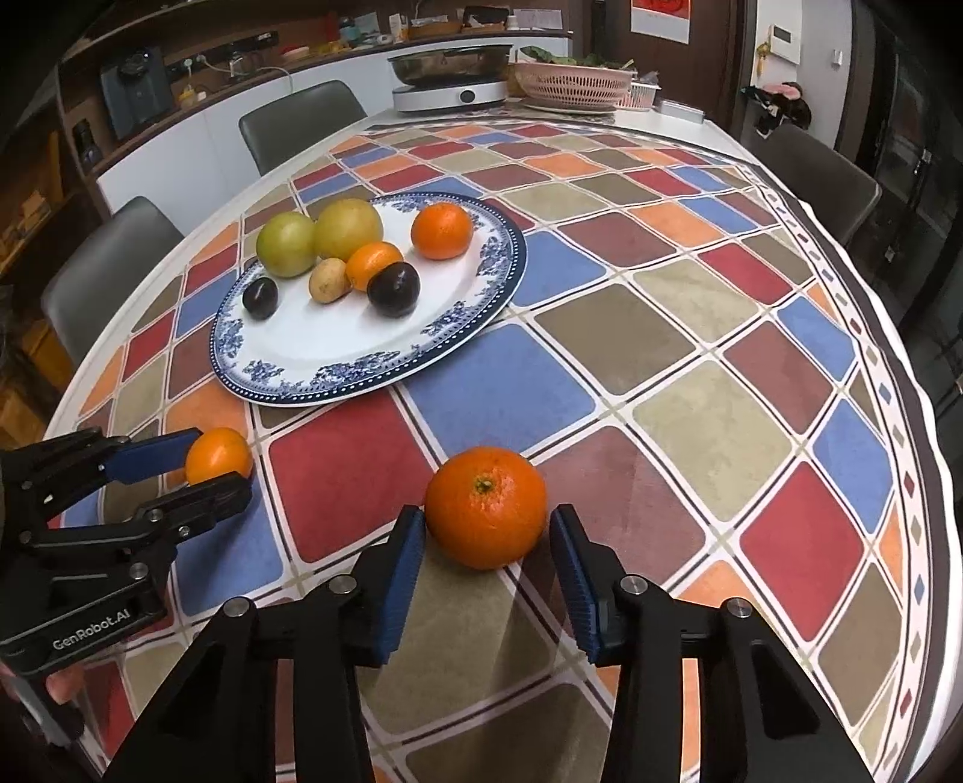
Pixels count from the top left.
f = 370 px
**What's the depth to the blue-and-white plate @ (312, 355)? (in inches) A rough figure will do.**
It's 7 in away.

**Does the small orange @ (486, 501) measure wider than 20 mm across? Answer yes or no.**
Yes

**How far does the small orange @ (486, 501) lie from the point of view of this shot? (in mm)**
The small orange @ (486, 501) sits about 109 mm away.

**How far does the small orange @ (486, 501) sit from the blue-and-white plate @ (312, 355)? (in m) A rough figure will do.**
~0.14 m

